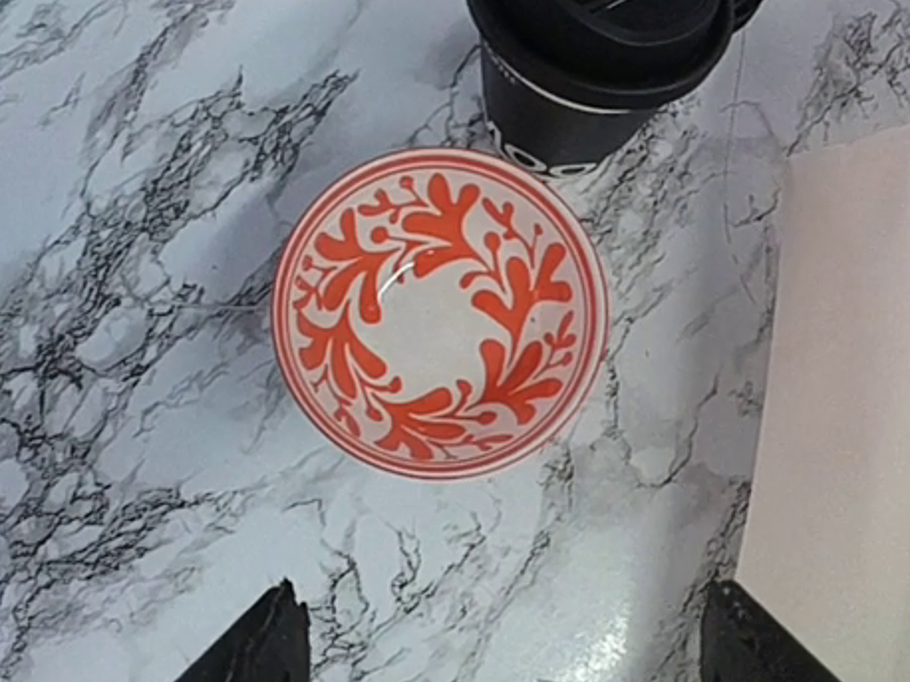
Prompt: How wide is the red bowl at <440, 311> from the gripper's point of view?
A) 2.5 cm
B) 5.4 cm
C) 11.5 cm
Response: C

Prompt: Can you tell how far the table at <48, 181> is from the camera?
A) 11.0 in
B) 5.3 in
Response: A

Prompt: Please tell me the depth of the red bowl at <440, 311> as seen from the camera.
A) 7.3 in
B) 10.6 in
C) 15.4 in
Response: B

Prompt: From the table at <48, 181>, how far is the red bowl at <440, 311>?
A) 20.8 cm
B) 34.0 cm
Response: A

